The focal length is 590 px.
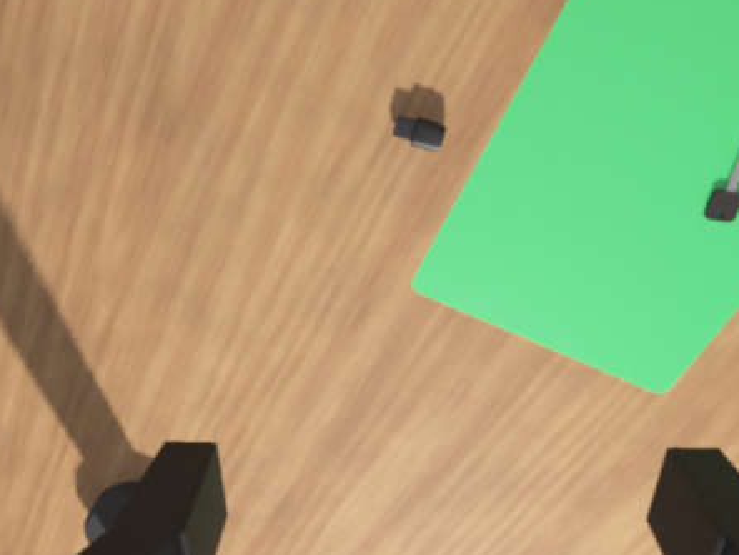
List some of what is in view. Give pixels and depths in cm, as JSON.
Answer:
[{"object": "USB stick", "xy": [420, 132], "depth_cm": 34.9}, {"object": "key", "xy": [729, 195], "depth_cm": 36.7}]

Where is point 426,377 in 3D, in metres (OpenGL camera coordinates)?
(0.043, -0.074, -0.442)

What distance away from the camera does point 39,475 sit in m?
0.498

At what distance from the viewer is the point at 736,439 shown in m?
0.461

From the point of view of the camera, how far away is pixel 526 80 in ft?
1.125

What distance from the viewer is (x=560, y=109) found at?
350mm

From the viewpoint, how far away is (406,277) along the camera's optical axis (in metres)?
0.404

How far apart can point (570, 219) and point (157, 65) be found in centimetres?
26.9

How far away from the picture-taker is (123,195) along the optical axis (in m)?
0.384

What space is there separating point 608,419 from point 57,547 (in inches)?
19.16

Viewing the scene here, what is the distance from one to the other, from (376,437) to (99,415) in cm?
21.6

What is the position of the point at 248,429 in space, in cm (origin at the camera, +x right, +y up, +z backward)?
(-9.4, -11.9, -47.0)

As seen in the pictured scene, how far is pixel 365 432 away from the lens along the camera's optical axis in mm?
468

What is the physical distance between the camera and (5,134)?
0.368 metres

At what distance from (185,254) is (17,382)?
178 mm
